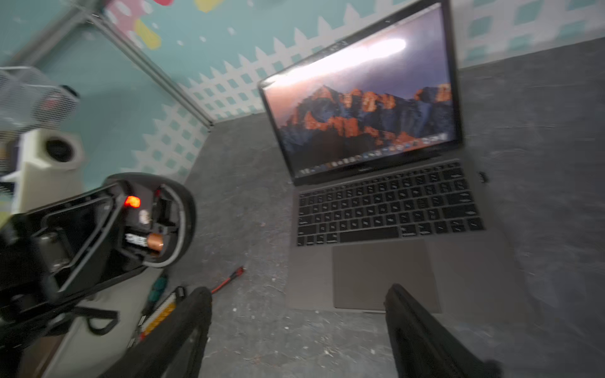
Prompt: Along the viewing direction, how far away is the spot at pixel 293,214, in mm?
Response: 433 millimeters

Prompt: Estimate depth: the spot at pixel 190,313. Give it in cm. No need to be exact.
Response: 8 centimeters

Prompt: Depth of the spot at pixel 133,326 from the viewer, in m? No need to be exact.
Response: 0.48 meters

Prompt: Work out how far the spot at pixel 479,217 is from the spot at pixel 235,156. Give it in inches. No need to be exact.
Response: 22 inches

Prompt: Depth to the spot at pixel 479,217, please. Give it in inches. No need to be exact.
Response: 11 inches

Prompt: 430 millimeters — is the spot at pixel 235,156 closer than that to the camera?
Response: no

